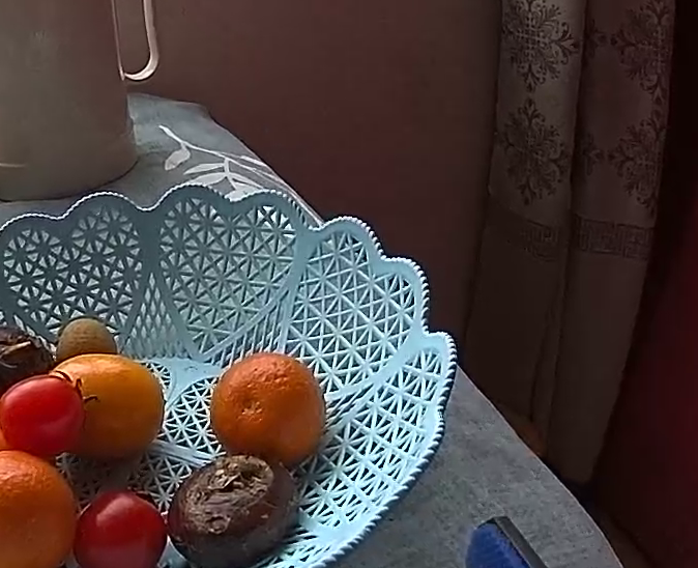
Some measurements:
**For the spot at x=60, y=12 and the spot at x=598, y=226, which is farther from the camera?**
The spot at x=598, y=226

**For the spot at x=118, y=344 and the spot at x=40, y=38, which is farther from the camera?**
The spot at x=40, y=38

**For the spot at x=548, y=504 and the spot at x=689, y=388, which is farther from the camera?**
The spot at x=689, y=388

